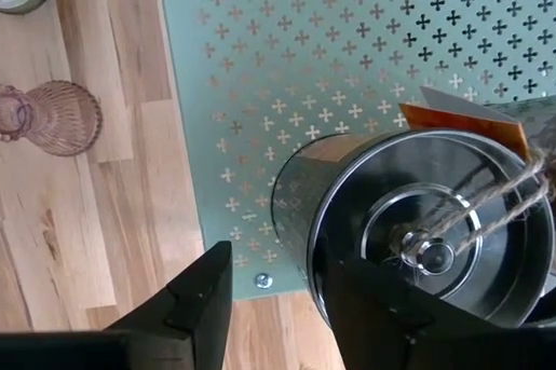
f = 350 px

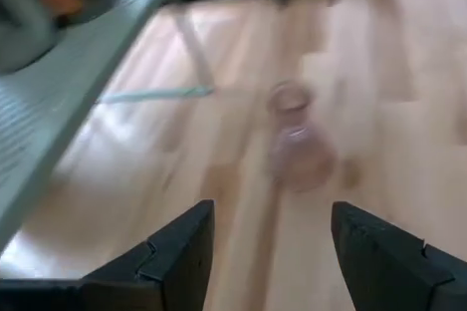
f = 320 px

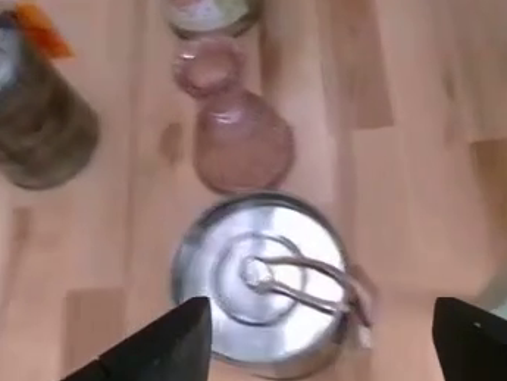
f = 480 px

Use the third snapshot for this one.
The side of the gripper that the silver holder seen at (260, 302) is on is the left.
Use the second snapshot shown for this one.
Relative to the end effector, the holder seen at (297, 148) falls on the right.
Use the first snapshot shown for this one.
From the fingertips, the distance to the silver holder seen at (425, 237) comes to 44 millimeters.
